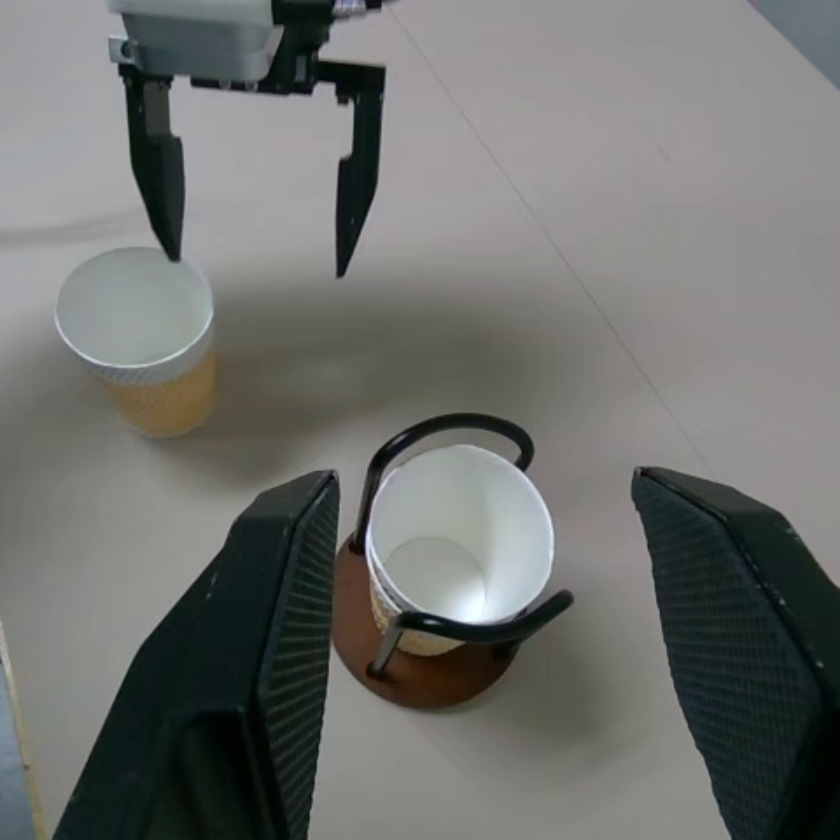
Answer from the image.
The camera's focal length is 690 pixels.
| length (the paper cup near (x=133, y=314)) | 93 mm |
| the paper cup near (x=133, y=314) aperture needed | 66 mm |
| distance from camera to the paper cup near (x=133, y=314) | 347 mm |
